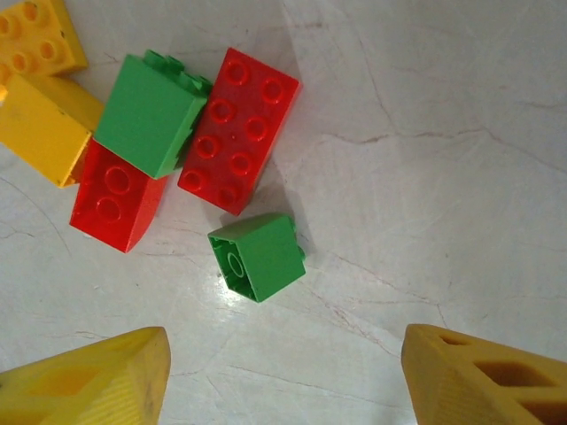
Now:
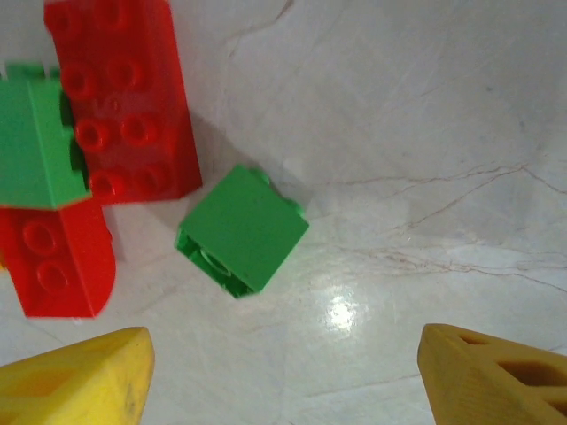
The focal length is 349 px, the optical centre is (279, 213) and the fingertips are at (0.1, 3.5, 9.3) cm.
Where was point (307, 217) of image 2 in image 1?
[305, 265]
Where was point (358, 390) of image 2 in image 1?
[266, 377]
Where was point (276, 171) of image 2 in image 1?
[302, 226]
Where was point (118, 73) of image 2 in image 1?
[251, 124]
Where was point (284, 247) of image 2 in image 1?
[286, 279]
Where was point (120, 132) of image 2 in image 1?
[228, 157]
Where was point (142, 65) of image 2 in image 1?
[269, 130]
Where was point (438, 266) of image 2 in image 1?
[360, 331]
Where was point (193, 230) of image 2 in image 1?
[238, 240]
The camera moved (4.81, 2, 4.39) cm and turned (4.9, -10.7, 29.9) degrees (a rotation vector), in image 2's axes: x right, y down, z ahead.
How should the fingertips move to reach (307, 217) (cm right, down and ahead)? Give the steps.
Match in image 1: (305, 265)
Lens distortion: small
Without the rotation = (305, 265) rotated by (-4.9, 10.7, -29.9) degrees = (402, 259)
Shift in x = 402 − 307 = 95 px
Pixels from centre = 402 − 279 = 123 px
Depth = (focal length × move right − pixels from centre × move ahead) ÷ shift = (349 × 4.81 − 123 × 4.39) ÷ 95 = (1678.69 − 539.97) ÷ 95 = 1138.72 ÷ 95 = 12.0 cm
Right of the camera = (x − centre x) × depth ÷ focal length = (307 − 279) × 12.0 ÷ 349 = 1.0 cm
Down from the camera = (y − centre y) × depth ÷ focal length = (217 − 213) × 12.0 ÷ 349 = 0.1 cm
From the fingertips = (right, down, depth) − fingertips = (1.0, 0.1, 12.0) − (0.1, 3.5, 9.3) = (0.9, -3.4, 2.7) cm
Is that point where the fingertips would close? no
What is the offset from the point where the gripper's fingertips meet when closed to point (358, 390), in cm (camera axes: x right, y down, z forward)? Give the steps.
Match in image 1: (266, 377)
Lens distortion: small
Without the rotation = (266, 377) rotated by (-4.9, 10.7, -29.9) degrees = (428, 386)
Shift in x = 428 − 358 = 70 px
Pixels from centre = 428 − 279 = 149 px
Depth = (focal length × move right − pixels from centre × move ahead) ÷ shift = (349 × 4.81 − 149 × 4.39) ÷ 70 = (1678.69 − 654.11) ÷ 70 = 1024.58 ÷ 70 = 14.6 cm
Right of the camera = (x − centre x) × depth ÷ focal length = (358 − 279) × 14.6 ÷ 349 = 3.3 cm
Down from the camera = (y − centre y) × depth ÷ focal length = (390 − 213) × 14.6 ÷ 349 = 7.4 cm
From the fingertips = (right, down, depth) − fingertips = (3.3, 7.4, 14.6) − (0.1, 3.5, 9.3) = (3.2, 3.9, 5.3) cm
Is that point where the fingertips would close? no
